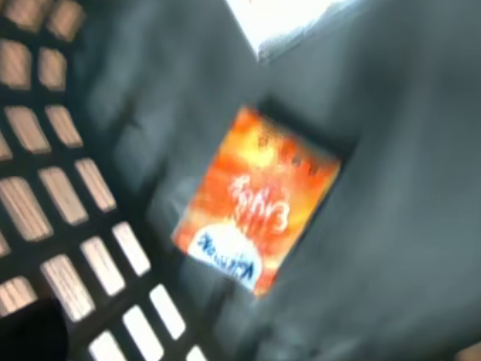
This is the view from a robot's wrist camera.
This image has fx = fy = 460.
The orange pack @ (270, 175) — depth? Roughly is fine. 20 centimeters
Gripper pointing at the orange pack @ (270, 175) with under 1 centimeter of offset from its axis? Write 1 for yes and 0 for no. 0
